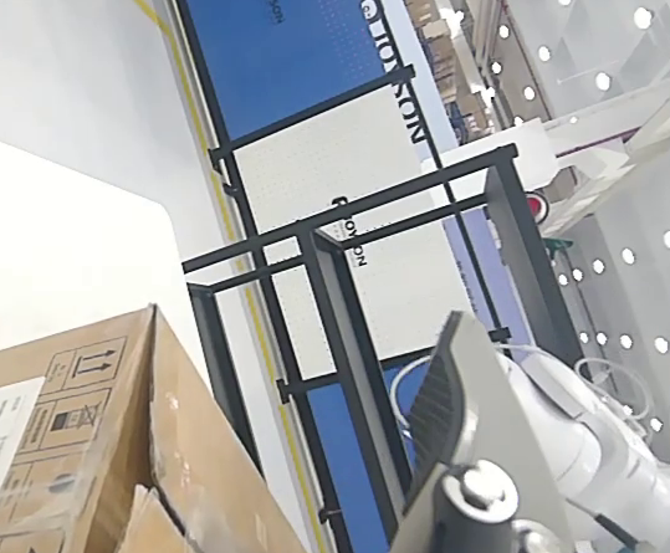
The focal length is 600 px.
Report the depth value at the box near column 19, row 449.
roughly 0.25 m
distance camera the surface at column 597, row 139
roughly 4.92 m
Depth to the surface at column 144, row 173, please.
roughly 2.34 m
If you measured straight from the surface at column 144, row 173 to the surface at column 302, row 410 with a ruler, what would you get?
roughly 1.51 m
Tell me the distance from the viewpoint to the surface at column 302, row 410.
roughly 3.15 m
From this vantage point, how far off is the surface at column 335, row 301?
roughly 1.12 m
